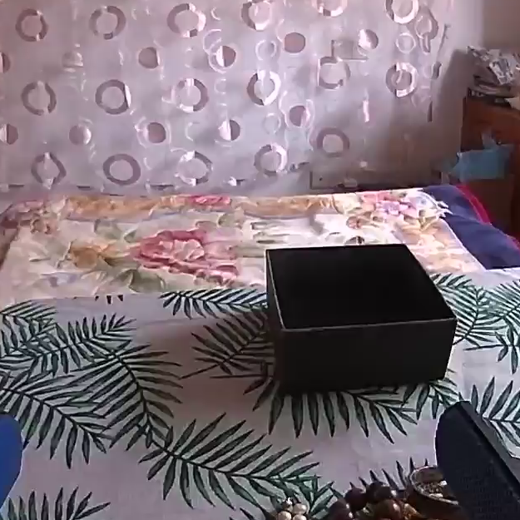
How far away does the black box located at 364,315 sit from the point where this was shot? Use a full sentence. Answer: Looking through the camera, the black box located at 364,315 is about 45.0 cm away.
